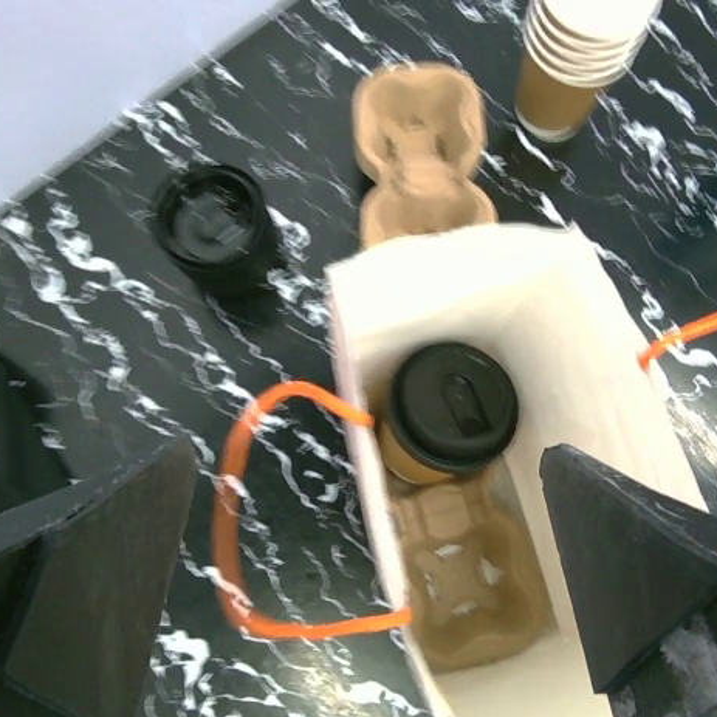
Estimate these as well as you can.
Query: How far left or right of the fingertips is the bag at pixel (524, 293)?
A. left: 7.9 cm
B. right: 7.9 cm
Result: B.
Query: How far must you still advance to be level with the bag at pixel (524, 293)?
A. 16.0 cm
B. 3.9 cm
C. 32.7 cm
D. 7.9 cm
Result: A.
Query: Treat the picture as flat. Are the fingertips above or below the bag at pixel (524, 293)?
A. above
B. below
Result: B.
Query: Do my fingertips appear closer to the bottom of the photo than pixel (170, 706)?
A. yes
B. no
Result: B.
